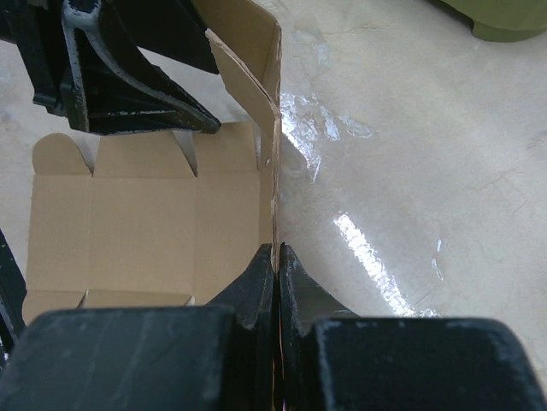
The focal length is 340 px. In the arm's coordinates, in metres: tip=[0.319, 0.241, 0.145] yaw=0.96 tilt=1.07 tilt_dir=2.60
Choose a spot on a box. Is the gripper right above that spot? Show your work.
Box: pixel (138, 231)
Going straight down, the gripper lands at: (297, 261)
Offset right in the picture: about -0.138 m
Offset up in the picture: about 0.026 m
Picture right, in the arm's axes = (cos(yaw), sin(yaw)) = (cos(0.96), sin(0.96)) = (0.574, 0.819)
Picture up, in the arm's axes = (-sin(yaw), cos(yaw)) = (-0.819, 0.574)
Move = offset right * picture right + offset up * picture up = -0.138 * (0.574, 0.819) + 0.026 * (-0.819, 0.574) = (-0.101, -0.098) m
Goal = tip + move = (0.319, 0.241) + (-0.101, -0.098) = (0.218, 0.143) m
Length of the move = sqrt((-0.101)^2 + (-0.098)^2) = 0.141 m
Lined up (within 0.02 m)? 0.141 >= 0.02, so no
